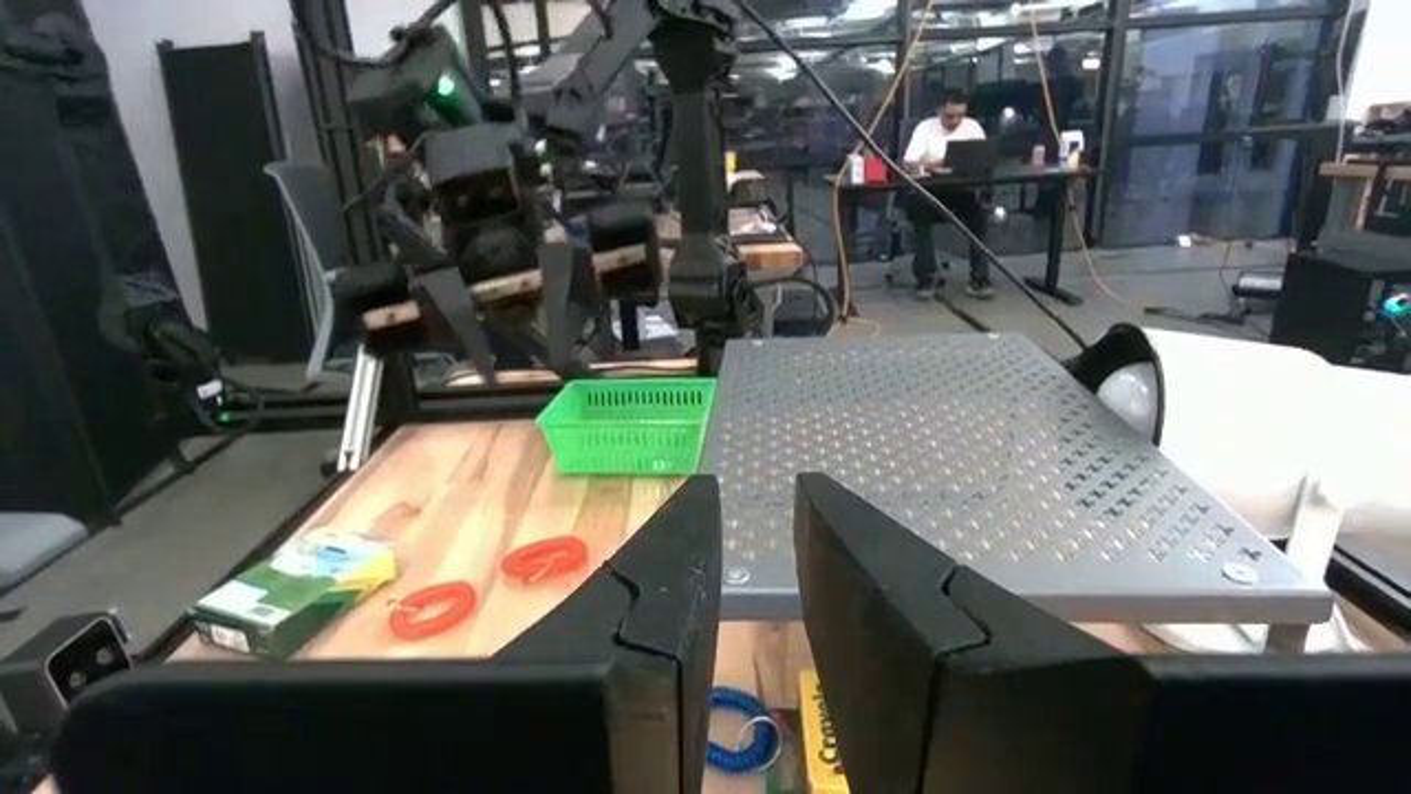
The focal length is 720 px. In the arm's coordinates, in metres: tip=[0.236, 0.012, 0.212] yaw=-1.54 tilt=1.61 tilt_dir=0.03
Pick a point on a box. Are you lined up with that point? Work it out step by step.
Box: pixel (276, 605)
Going straight down, the gripper lands: below the picture
Error right in the picture: about -0.293 m
Error up in the picture: about 0.276 m
Picture right, in the arm's axes = (cos(yaw), sin(yaw)) = (cos(-1.54), sin(-1.54)) = (0.031, -1.000)
Picture up, in the arm's axes = (-sin(yaw), cos(yaw)) = (1.000, 0.031)
Move = error right * picture right + error up * picture up = -0.293 * (0.031, -1.000) + 0.276 * (1.000, 0.031) = (0.267, 0.302) m
New position = tip + move = (0.236, 0.012) + (0.267, 0.302) = (0.503, 0.314) m
Distance to move = sqrt(0.267^2 + 0.302^2) = 0.403 m
Lined up (within 0.02 m)? 0.403 >= 0.02, so no
